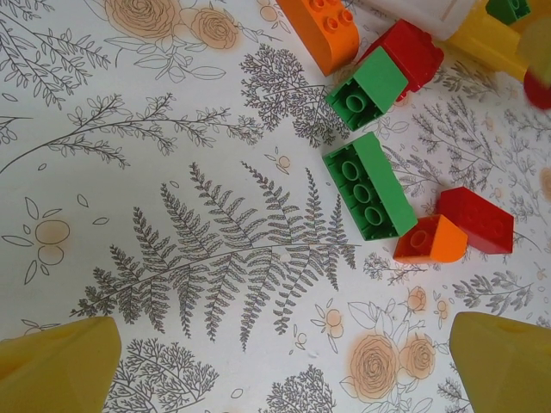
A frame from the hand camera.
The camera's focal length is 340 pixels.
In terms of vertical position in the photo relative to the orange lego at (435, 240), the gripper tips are further down.
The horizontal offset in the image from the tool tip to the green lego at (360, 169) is 1.9 inches to the right.
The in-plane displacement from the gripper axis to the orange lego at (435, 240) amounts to 3.8 inches to the right and 1.5 inches down.
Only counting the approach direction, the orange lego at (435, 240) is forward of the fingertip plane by 4.4 inches.
